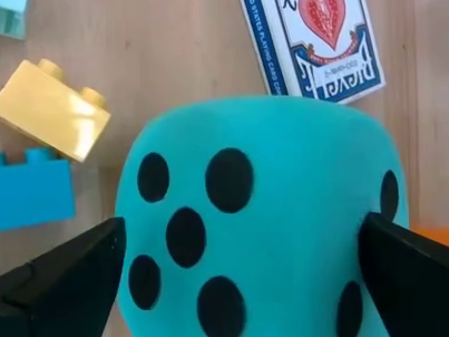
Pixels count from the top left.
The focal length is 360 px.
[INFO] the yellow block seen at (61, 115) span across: 0.020 metres
